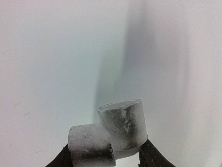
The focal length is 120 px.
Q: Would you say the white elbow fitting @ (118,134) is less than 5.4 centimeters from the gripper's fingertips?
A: yep
